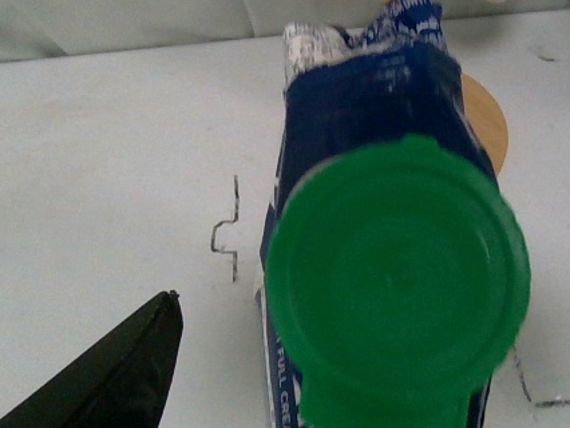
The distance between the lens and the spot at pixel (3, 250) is 331 millimetres.
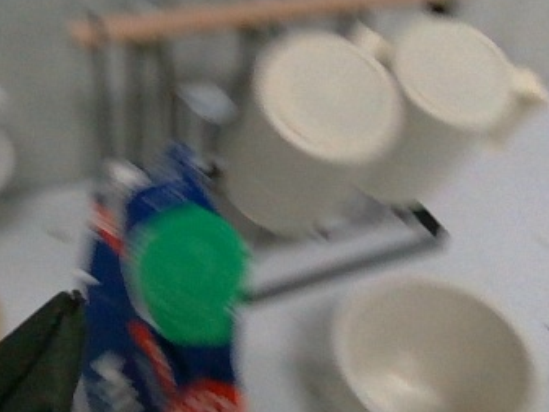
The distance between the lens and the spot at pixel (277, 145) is 310 millimetres.
